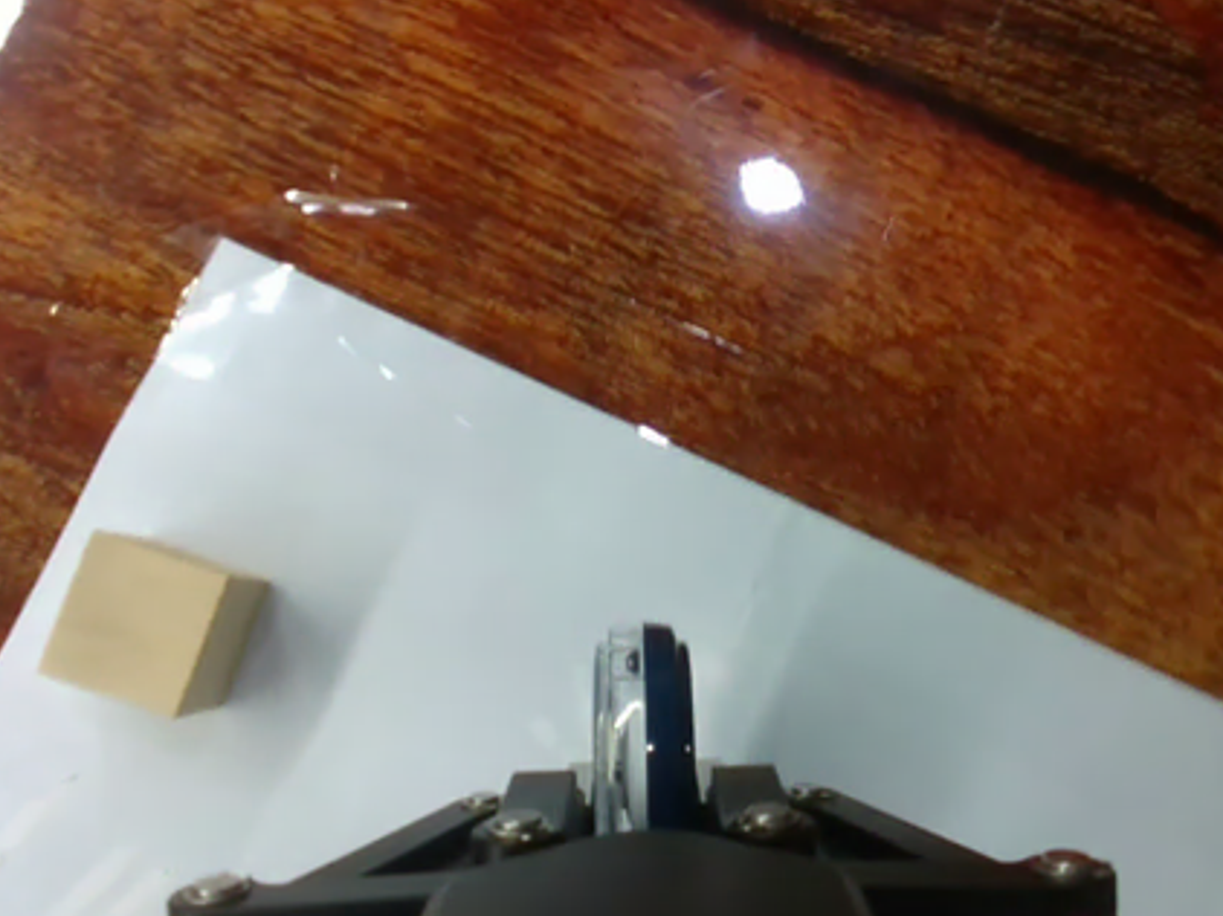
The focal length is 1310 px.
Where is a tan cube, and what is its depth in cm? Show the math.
Location: (157, 613)
Edges: (68, 597), (239, 659)
Span in the image = √((239 - 68)² + (659 - 597)²) = 182 px
Real span ≈ 3.8 cm
Depth = focal length · real span / span in the image = 1310 · 3.8 / 182 = 27.4 cm
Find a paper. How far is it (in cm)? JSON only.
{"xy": [473, 523], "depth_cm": 30.1}
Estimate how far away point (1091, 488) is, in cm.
30.4
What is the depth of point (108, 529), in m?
0.300
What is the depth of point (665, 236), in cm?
31.2
